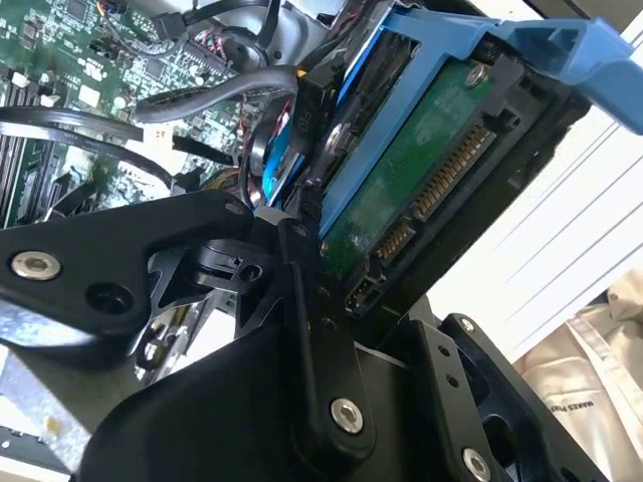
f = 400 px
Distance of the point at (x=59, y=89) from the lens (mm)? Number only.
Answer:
294
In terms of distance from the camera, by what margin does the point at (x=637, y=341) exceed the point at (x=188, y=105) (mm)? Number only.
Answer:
515
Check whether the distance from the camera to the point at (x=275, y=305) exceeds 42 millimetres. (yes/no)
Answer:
yes
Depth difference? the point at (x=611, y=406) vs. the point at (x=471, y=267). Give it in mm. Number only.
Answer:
132
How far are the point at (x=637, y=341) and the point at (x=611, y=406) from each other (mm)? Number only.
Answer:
179
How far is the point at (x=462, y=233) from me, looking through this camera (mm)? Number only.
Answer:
92
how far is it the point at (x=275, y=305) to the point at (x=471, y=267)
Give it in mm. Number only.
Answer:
344
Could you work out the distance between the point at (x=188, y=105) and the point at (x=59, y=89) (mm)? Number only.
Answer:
237
